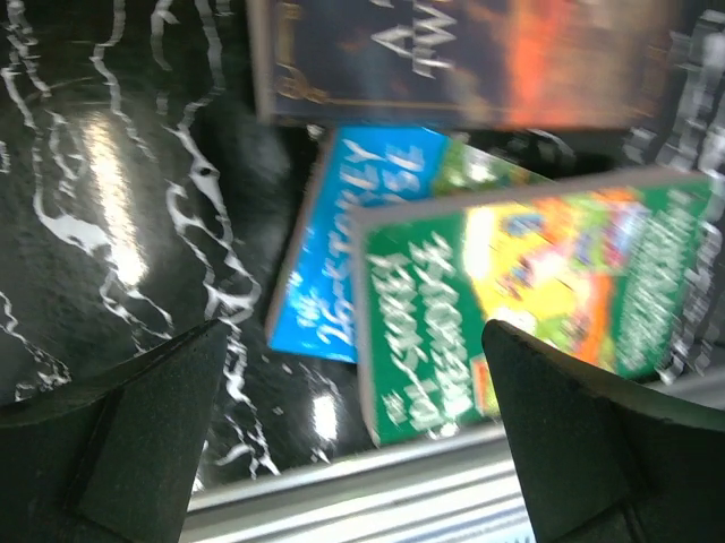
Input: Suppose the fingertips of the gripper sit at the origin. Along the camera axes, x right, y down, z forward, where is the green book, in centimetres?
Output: [11.7, -2.7, 8.4]
